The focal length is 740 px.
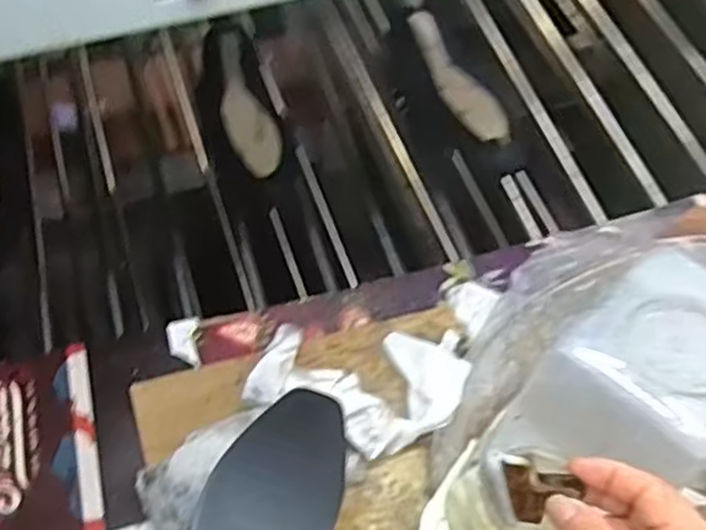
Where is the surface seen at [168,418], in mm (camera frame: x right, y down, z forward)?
(-139, 115, 533)

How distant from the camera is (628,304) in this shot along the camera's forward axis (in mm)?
458

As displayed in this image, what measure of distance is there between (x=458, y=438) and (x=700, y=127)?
0.47 meters

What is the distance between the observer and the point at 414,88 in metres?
0.77

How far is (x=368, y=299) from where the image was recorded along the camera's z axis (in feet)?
2.02

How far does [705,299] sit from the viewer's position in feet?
1.51

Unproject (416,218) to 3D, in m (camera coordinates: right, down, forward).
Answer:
(0.082, -0.061, 1.065)

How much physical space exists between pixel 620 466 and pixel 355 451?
0.17 metres

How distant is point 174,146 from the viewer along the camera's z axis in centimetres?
133.1

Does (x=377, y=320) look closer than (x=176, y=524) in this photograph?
No

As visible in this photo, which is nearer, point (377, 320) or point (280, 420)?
point (280, 420)

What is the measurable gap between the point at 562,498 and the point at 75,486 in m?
0.33

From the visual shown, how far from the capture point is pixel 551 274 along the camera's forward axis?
60.0cm

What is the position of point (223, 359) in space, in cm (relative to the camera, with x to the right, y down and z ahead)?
(-10.3, 7.5, 56.8)

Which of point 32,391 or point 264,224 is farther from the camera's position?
point 264,224

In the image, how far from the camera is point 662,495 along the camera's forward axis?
0.38 metres

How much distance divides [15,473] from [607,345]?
16.26 inches

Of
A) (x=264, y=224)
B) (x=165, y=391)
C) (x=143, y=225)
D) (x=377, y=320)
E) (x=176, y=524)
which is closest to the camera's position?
(x=176, y=524)

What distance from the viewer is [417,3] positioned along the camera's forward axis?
821 millimetres

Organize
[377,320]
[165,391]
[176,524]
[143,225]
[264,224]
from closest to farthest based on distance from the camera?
[176,524] → [165,391] → [377,320] → [264,224] → [143,225]

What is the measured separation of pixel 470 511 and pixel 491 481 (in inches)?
1.53

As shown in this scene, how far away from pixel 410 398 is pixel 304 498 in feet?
0.45

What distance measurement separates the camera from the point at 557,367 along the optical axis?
449mm
